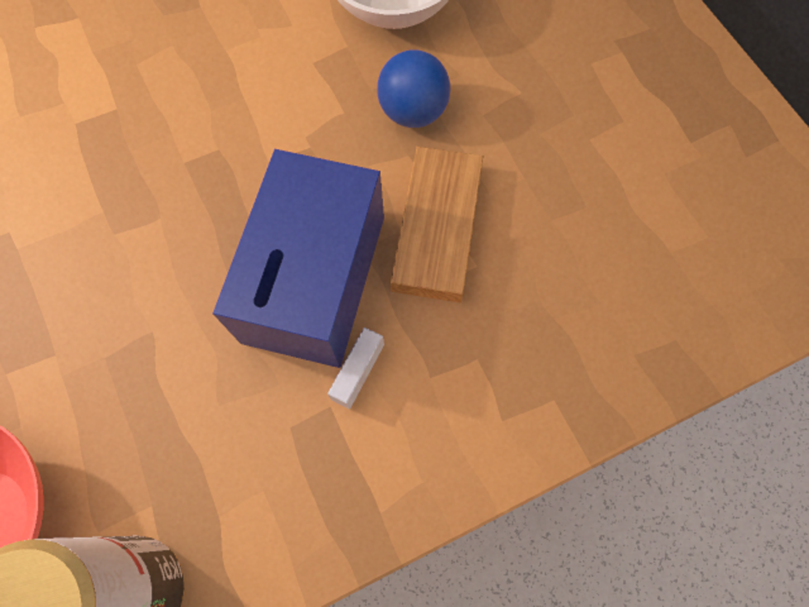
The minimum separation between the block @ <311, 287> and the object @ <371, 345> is 0.005 m.
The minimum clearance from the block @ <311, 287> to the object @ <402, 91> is 0.070 m.
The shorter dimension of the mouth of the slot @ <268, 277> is 0.009 m.
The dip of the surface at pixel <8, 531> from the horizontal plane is 0 degrees.
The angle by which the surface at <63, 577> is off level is 0 degrees.
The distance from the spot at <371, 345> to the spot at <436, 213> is 0.111 m.
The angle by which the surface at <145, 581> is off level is 90 degrees.
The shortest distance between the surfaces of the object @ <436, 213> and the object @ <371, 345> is 0.038 m.
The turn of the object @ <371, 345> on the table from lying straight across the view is 63 degrees.
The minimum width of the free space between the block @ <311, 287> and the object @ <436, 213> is 0.016 m.
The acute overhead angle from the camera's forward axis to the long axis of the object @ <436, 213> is 11 degrees.
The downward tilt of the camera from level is 70 degrees.
